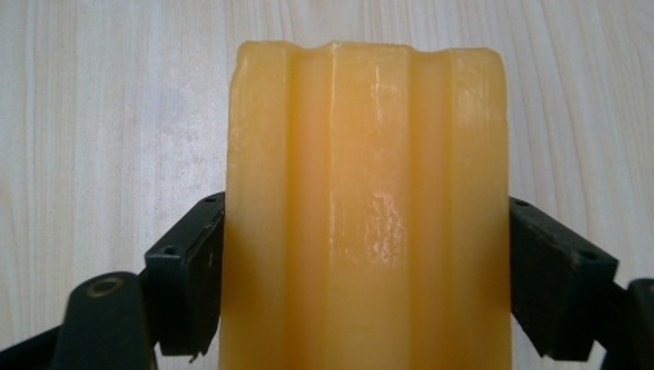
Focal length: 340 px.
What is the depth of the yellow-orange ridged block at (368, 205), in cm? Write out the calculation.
Real size ≈ 6.3 cm
Edges: (227, 205), (506, 205)
Size in the image = 506 - 227 = 279 px
Distance from the camera = focal length * real size / size in the image = 340 * 6.3 / 279 = 7.7 cm
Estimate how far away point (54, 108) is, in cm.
18.1
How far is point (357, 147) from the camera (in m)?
0.074
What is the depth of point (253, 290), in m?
0.073
